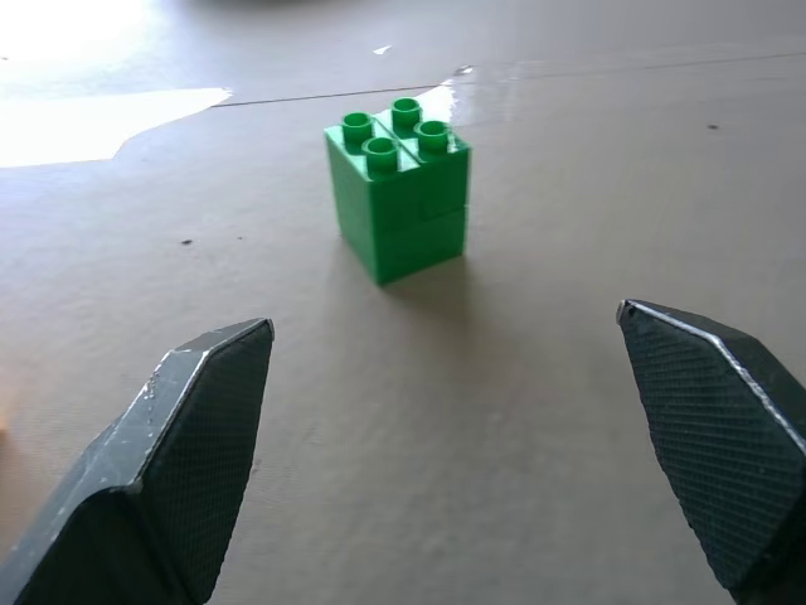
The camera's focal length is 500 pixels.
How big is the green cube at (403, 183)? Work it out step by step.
Real span: about 5.4 cm
Edges: (382, 113), (428, 266)
Span in pixels = sqrt((428 - 382)^2 + (266 - 113)^2) = 160 px
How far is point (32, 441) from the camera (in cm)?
13.4
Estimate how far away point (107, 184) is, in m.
0.22
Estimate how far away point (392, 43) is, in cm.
29.4
